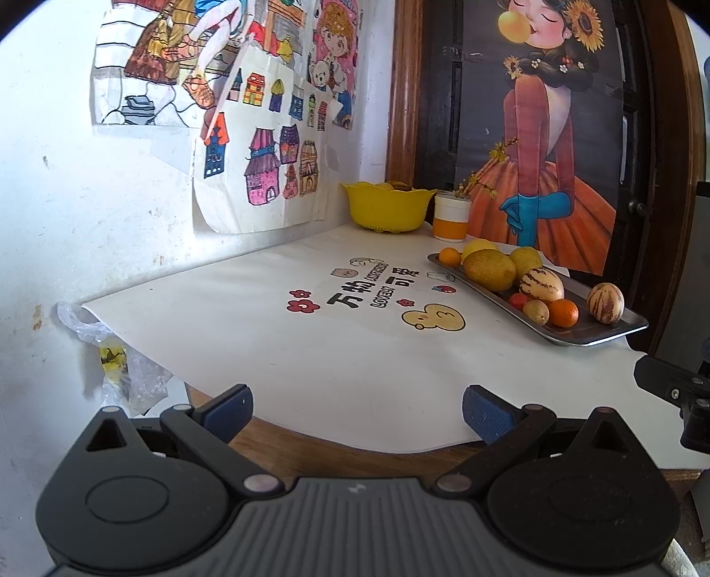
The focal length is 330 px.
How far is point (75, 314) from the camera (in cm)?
18.3
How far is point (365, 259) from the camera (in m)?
0.487
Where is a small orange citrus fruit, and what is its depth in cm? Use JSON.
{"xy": [563, 311], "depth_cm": 29.4}
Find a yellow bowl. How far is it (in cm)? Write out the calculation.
Location: (378, 207)
Edges: (349, 205), (426, 210)
Size in the image = √((426 - 349)² + (210 - 205)²) = 77 px
Real size ≈ 16.5 cm
Distance from the camera = focal length × real size / size in the image = 330 × 16.5 / 77 = 70.7 cm
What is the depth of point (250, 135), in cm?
37.3
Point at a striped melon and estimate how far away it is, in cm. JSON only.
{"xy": [605, 299], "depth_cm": 29.9}
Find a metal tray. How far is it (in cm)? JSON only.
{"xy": [570, 337], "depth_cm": 25.2}
